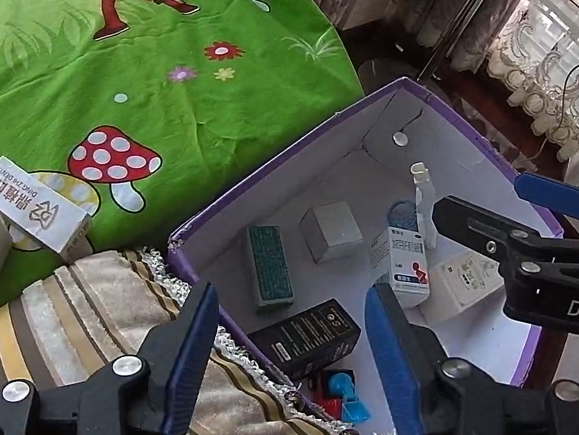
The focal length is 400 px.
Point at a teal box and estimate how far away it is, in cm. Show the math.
Pixel: (271, 267)
Opposite edges: (258, 225), (276, 308)
Apparent span = sqrt((276 - 258)**2 + (308 - 225)**2) = 85 px
Actual span ~ 7.2 cm
Depth = focal length * actual span / apparent span = 400 * 7.2 / 85 = 33.9 cm
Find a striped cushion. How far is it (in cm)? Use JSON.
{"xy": [41, 322], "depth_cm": 13.9}
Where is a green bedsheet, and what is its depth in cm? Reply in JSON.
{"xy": [41, 66], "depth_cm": 27.0}
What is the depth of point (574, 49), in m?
1.197
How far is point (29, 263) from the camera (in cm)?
19.0
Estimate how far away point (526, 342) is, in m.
0.264
